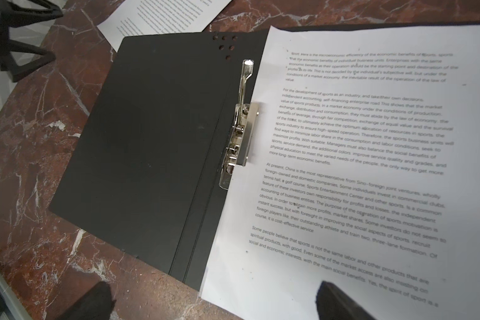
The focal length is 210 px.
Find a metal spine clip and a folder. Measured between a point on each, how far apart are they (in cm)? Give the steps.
Metal spine clip: pixel (247, 110), depth ≈ 24.8 cm
Folder: pixel (144, 183), depth ≈ 27.7 cm
Offset across the image ≈ 15.5 cm
Depth offset = 27.7 - 24.8 = 2.9 cm
Distance = √(offset across the image² + depth offset²) = √(15.5² + 2.9²) = 15.8 cm
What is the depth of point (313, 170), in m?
0.209
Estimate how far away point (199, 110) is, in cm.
27.8
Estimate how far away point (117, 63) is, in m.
0.366
